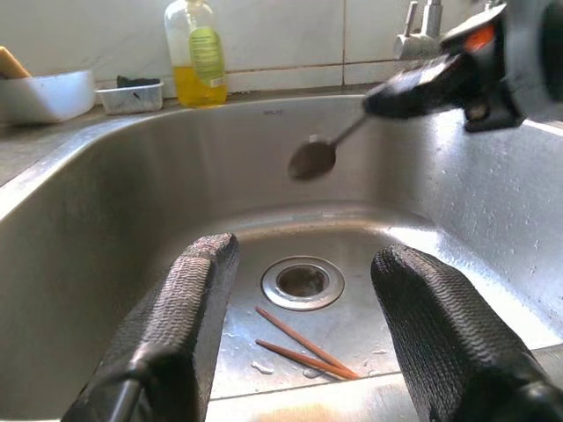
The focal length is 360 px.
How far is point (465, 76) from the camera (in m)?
0.178
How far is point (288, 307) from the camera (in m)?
0.417
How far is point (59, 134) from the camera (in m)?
0.379
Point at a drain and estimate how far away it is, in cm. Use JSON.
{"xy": [301, 280], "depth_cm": 46.1}
